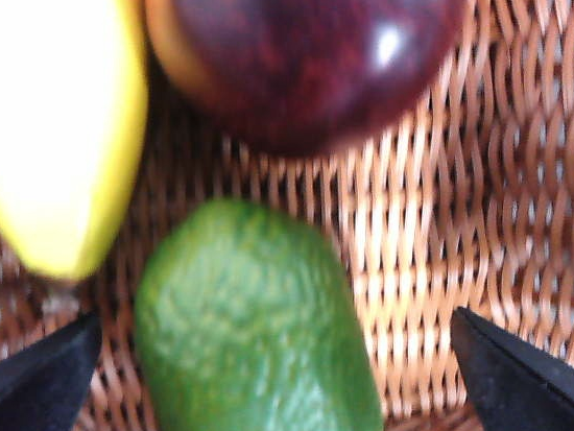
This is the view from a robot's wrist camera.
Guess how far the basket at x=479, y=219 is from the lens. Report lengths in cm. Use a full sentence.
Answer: The range from the camera to the basket at x=479, y=219 is 15.4 cm.
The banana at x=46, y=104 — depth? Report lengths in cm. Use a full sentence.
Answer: Looking through the camera, the banana at x=46, y=104 is about 9.9 cm away.
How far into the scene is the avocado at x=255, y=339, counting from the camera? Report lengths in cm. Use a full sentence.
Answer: Along the camera's viewing axis, the avocado at x=255, y=339 is 9.7 cm out.
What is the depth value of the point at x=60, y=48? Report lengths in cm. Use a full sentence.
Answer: Looking through the camera, the point at x=60, y=48 is about 9.7 cm away.
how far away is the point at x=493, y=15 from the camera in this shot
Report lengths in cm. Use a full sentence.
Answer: The point at x=493, y=15 lies at roughly 14.4 cm from the camera.
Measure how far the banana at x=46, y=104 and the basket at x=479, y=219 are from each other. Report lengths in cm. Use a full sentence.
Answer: Going straight from the banana at x=46, y=104 to the basket at x=479, y=219 covers 12.7 cm.
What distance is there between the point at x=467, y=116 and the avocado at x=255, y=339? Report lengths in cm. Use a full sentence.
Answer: As the crow flies, the point at x=467, y=116 to the avocado at x=255, y=339 is 10.0 cm.
